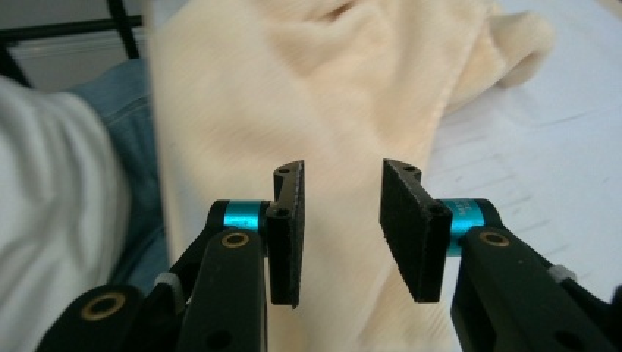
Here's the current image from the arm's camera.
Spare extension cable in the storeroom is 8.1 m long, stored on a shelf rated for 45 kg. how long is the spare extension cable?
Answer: The spare extension cable is 8.1 m long.
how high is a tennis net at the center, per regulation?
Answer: A regulation tennis net is 3 feet (0.914 m) high at the center.
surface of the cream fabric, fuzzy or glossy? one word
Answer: Fuzzy
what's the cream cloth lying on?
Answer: a white tabletop
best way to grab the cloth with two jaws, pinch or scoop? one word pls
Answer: Pinch
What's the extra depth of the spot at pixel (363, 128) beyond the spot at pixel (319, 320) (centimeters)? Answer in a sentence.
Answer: The front-to-back separation from the spot at pixel (319, 320) back to the spot at pixel (363, 128) is 6.3 cm.
